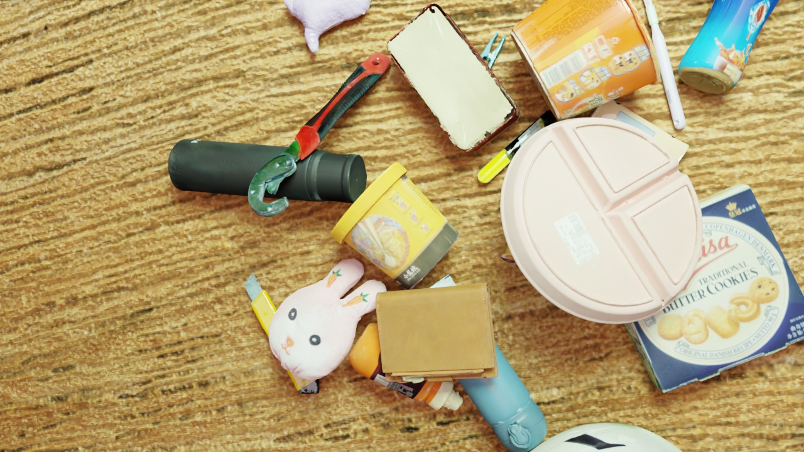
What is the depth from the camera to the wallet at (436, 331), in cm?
65.1
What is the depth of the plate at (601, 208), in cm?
60.8
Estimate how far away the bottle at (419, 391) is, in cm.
70.9
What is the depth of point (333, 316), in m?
0.69
